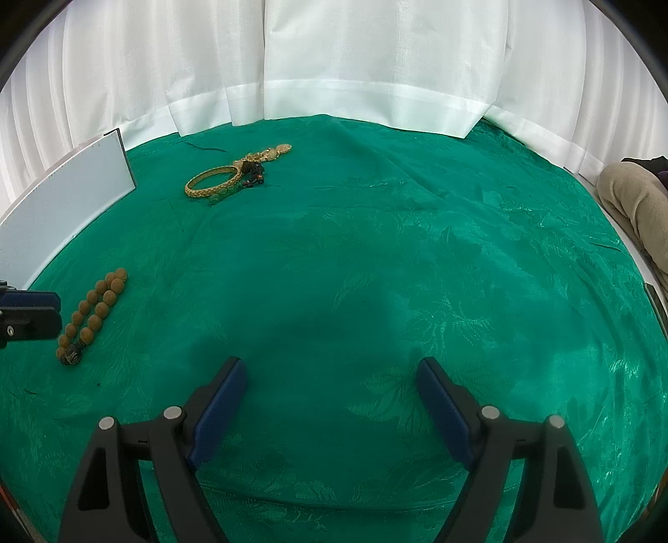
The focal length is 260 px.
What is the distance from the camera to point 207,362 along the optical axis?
0.373 ft

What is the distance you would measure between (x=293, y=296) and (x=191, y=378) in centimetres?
7.1

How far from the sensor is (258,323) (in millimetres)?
130

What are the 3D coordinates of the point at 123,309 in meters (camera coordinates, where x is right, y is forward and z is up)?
(-0.142, 0.135, -0.015)

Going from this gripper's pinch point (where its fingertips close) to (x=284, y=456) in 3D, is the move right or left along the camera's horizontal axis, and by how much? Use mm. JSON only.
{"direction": "left", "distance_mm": 19}

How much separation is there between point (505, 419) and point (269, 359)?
0.337 ft

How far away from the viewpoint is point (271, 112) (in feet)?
1.379

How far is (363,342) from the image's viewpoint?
4.84 inches

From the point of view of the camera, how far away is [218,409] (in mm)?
76

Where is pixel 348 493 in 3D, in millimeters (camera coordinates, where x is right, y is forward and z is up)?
(7, 77, -81)

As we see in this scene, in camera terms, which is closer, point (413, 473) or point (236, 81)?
point (413, 473)

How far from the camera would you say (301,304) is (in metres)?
0.138

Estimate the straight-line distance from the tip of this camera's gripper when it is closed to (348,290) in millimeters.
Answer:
39

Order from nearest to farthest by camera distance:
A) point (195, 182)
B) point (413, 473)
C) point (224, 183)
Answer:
point (413, 473)
point (224, 183)
point (195, 182)

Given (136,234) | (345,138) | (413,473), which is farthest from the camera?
(345,138)

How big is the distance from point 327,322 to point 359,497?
8.6 centimetres

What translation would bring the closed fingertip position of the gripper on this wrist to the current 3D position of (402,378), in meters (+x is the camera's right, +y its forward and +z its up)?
(0.033, -0.019, -0.005)

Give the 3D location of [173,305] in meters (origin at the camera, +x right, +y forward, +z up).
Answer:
(-0.096, 0.137, -0.011)

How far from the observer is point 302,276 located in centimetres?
15.2

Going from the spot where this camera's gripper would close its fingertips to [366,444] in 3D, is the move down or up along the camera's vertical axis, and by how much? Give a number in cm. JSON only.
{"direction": "down", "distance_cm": 2.8}

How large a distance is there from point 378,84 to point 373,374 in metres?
0.481

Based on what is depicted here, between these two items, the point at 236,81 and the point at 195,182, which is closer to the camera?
the point at 195,182

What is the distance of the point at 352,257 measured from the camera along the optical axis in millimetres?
162

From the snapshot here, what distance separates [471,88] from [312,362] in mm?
538

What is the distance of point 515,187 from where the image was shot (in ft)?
0.836

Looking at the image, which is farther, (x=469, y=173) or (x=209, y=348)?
(x=469, y=173)

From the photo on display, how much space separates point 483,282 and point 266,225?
160mm
